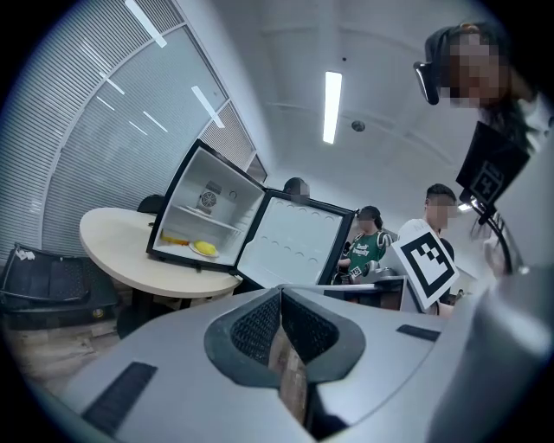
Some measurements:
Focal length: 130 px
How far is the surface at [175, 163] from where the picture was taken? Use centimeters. 112.4 centimetres
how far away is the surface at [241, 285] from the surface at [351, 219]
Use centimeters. 58.4 centimetres
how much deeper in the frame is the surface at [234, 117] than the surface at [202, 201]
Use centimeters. 92.7 centimetres
